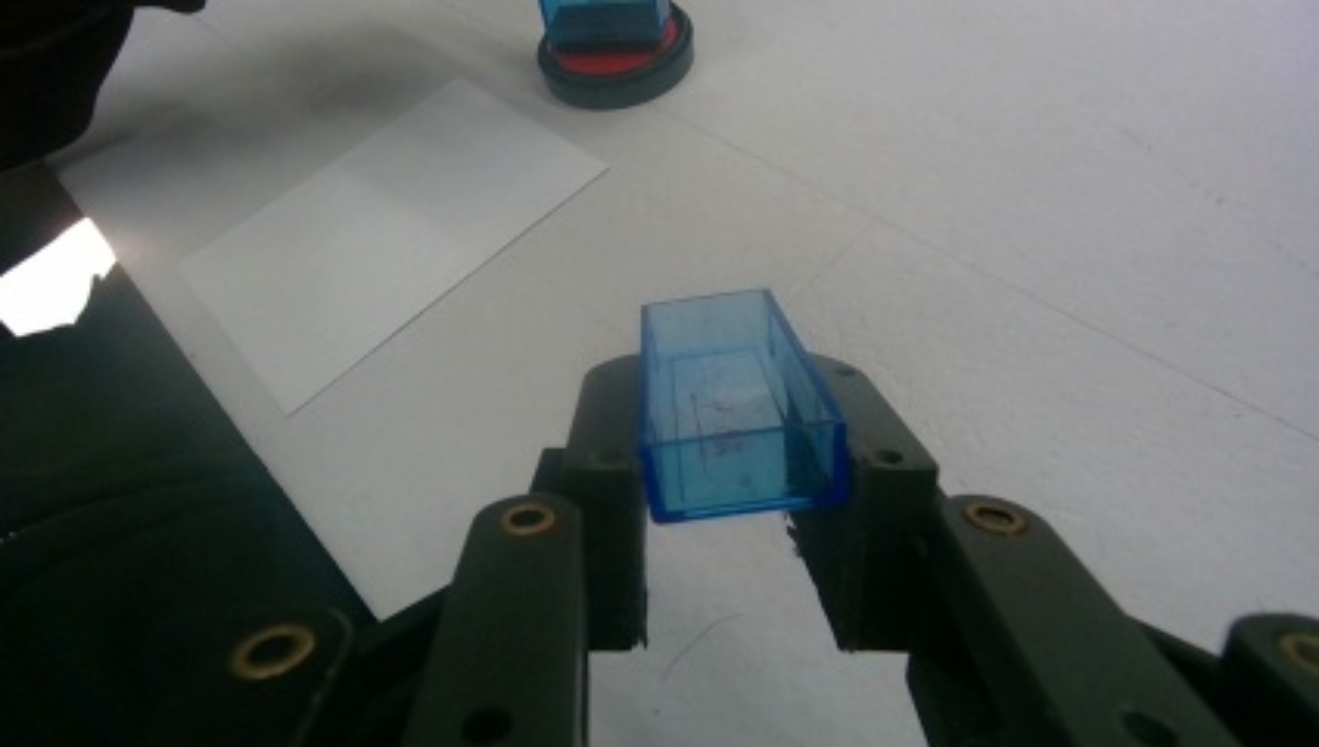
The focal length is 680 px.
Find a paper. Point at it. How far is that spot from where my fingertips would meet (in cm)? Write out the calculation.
Where the fingertips would meet: at (711, 412), depth ≈ 11.2 cm
Paper: at (365, 244), depth ≈ 26.4 cm
Forward = object depth − fingertip depth = 26.4 − 11.2 = 15.2 cm
Right of the fingertips ≈ -12.3 cm
Down from the fingertips ≈ -5.7 cm
Straight-line distance = √(forward² + right² + down²) = √(15.2² + (-12.3)² + (-5.7)²) = 20.4 cm
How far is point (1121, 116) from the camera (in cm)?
24.3
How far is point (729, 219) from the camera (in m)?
0.243
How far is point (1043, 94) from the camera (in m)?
0.255
